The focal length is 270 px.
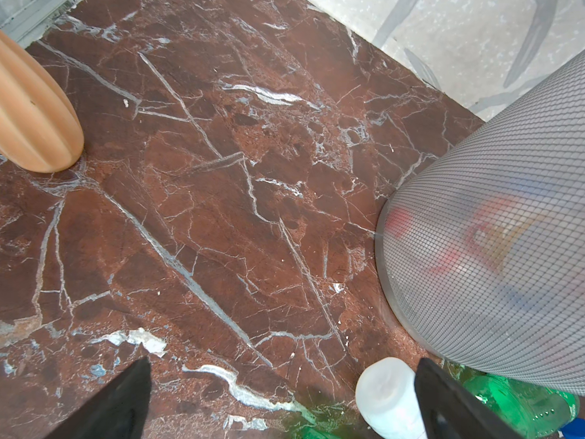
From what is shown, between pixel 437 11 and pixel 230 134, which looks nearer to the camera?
pixel 230 134

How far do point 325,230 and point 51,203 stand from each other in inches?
10.08

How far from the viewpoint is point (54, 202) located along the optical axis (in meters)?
0.218

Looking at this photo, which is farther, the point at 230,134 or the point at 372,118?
the point at 372,118

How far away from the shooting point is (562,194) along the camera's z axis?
0.512 feet

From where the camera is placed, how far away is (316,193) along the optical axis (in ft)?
1.020

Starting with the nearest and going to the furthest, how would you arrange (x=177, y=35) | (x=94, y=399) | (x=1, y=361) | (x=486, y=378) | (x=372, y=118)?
(x=94, y=399), (x=1, y=361), (x=486, y=378), (x=177, y=35), (x=372, y=118)

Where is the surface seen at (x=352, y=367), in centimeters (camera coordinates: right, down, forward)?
(5.9, 13.7, 26.6)

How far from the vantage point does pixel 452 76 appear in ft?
1.501

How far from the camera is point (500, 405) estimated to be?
0.257 metres

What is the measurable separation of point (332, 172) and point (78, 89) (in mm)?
274

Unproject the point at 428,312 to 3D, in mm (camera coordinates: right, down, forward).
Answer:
(129, 83, 257)

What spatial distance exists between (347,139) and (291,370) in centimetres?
26.1

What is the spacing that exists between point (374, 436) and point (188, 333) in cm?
19.6

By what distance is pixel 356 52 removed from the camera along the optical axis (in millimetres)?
408

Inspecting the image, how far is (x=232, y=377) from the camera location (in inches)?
8.92

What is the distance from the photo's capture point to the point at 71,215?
0.220 m

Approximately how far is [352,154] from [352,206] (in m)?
0.068

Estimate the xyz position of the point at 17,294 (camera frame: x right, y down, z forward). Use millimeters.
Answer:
(-208, 53, 193)

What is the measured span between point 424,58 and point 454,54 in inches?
1.61

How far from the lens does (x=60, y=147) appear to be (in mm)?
199

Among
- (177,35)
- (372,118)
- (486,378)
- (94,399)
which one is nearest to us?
(94,399)
